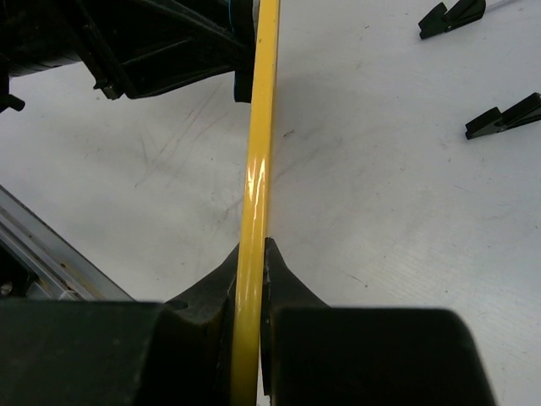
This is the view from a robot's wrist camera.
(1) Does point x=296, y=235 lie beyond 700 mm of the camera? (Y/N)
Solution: N
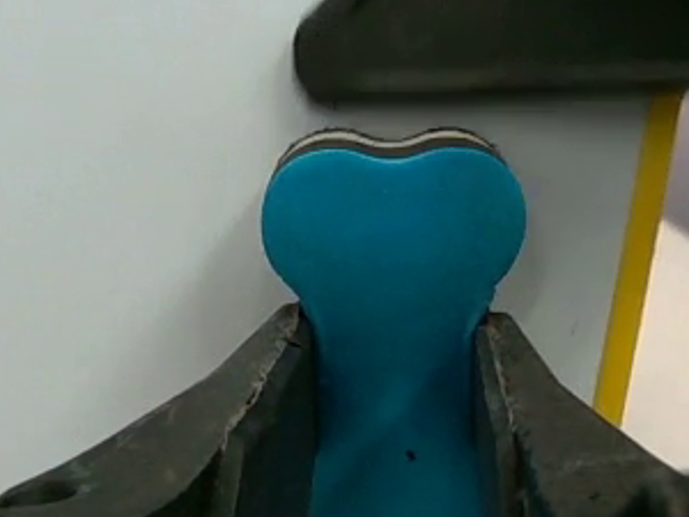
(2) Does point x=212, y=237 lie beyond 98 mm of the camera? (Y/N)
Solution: Y
